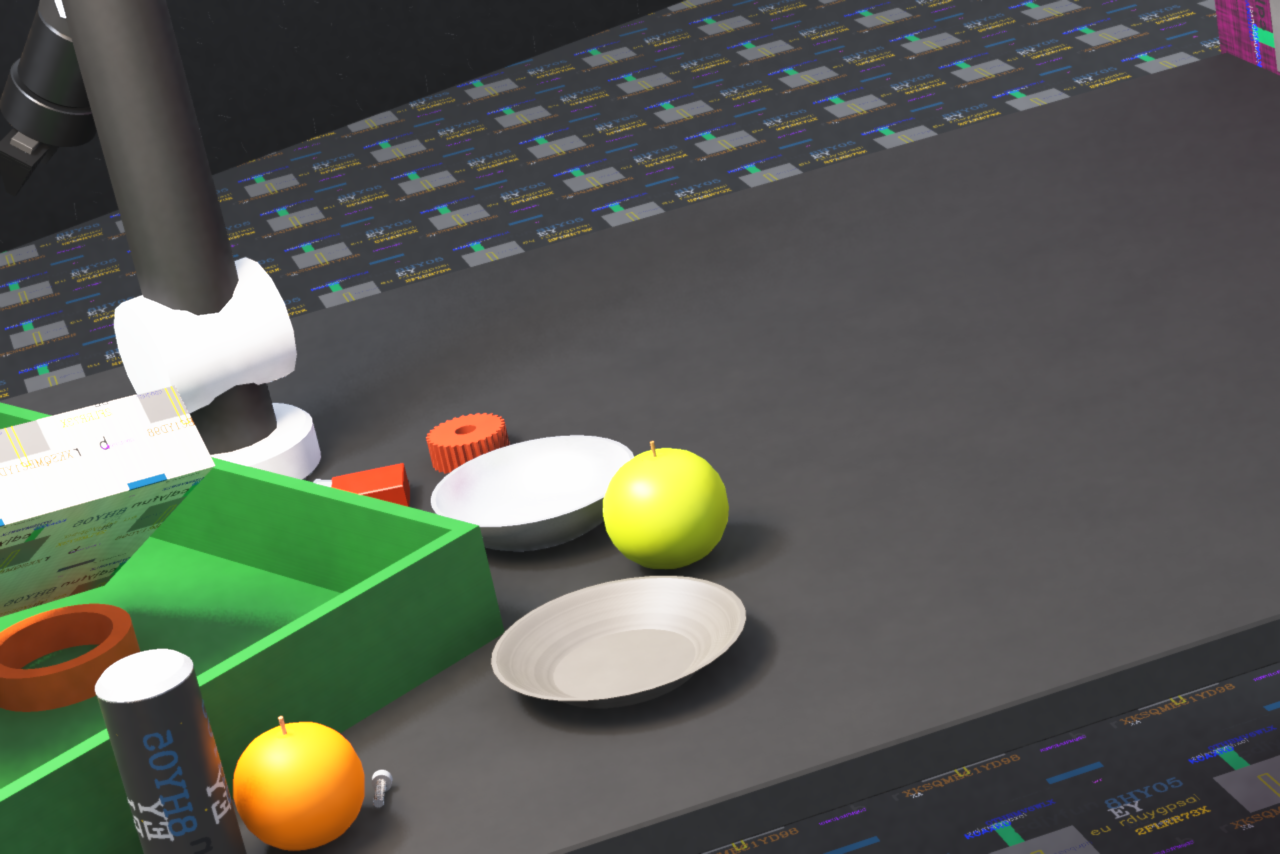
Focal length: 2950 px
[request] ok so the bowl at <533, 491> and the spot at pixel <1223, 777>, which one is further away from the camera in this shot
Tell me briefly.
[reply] The spot at pixel <1223, 777>.
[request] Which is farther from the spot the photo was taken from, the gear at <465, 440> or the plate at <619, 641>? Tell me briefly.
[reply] The gear sits farther back.
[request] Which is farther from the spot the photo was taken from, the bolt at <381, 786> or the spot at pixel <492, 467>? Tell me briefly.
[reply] That would be the spot at pixel <492, 467>.
